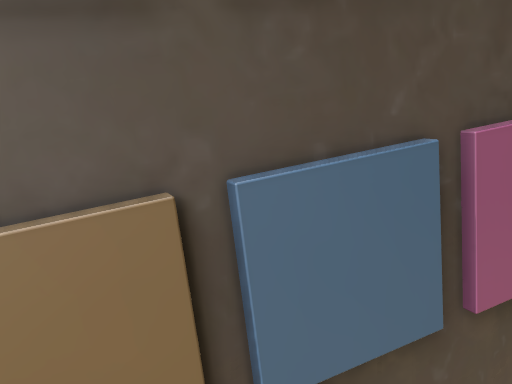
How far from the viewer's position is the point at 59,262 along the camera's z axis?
26.0cm

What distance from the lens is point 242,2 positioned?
0.297 metres

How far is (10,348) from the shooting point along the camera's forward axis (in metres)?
0.257

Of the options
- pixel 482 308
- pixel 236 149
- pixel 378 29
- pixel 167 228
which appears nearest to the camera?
pixel 167 228

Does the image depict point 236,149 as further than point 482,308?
No

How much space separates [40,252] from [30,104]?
0.082 metres

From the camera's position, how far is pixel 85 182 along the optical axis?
274 millimetres

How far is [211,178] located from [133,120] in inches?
2.47

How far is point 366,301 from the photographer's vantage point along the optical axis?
0.365 metres

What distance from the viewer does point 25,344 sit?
0.260m

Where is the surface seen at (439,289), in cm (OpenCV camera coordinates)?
(15.8, 8.4, 39.9)

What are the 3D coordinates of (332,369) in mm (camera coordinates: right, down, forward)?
(60, 139, 361)

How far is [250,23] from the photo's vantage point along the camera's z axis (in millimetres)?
302

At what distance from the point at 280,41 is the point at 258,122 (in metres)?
0.057

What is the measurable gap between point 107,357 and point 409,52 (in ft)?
1.011

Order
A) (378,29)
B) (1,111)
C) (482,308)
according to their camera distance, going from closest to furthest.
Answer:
(1,111) < (378,29) < (482,308)

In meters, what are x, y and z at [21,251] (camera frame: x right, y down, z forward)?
(-0.127, 0.032, 0.251)

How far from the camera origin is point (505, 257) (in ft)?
1.412

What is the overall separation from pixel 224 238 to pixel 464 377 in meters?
0.306

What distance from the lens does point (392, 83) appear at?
1.180 feet

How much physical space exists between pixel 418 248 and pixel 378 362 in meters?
0.108

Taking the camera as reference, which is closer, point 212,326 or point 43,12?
point 43,12

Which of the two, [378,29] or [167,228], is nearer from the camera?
[167,228]
